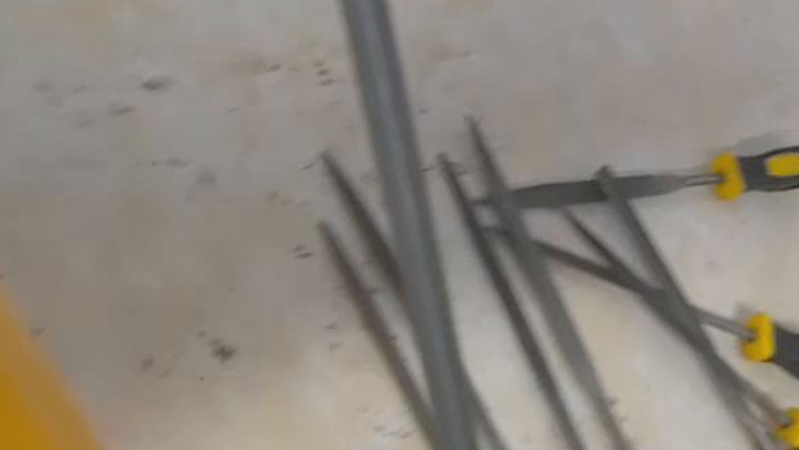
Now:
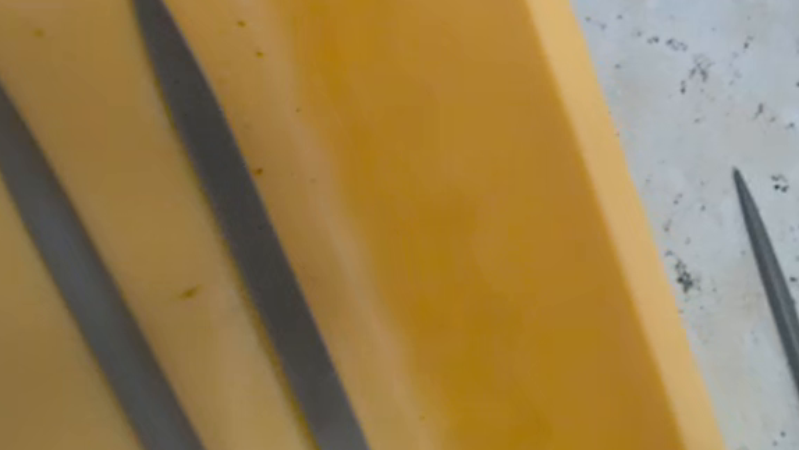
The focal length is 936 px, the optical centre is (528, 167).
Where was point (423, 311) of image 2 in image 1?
out of view
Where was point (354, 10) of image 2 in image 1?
out of view
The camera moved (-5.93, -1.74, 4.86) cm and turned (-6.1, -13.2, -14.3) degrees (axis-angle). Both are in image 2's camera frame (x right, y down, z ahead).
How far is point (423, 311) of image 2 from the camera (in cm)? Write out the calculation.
Same point in image 1: out of view, so can't triangulate
Estimated depth: about 14.7 cm
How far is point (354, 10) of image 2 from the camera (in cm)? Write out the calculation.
Same point in image 1: out of view, so can't triangulate
Estimated depth: about 13.4 cm
